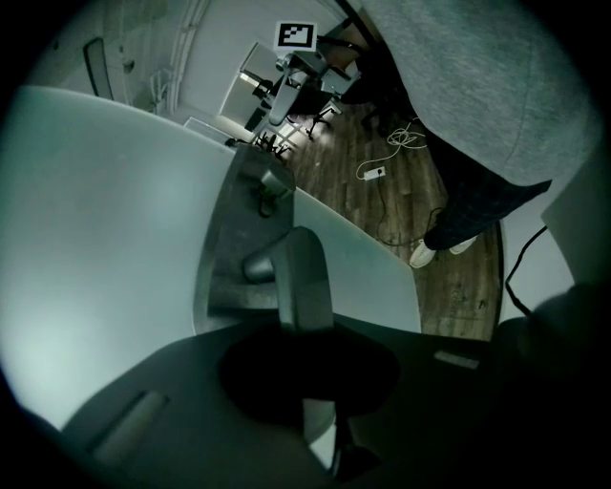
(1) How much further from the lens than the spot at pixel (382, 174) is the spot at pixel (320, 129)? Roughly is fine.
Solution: 97 centimeters.
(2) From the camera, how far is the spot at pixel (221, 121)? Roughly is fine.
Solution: 261 centimeters.
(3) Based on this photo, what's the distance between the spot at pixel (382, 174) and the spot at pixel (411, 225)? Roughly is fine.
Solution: 54 centimeters.
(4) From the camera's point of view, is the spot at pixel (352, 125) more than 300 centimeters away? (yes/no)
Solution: No.
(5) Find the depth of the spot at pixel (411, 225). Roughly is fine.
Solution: 85 centimeters.
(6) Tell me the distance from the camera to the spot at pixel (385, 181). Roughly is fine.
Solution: 107 centimeters.
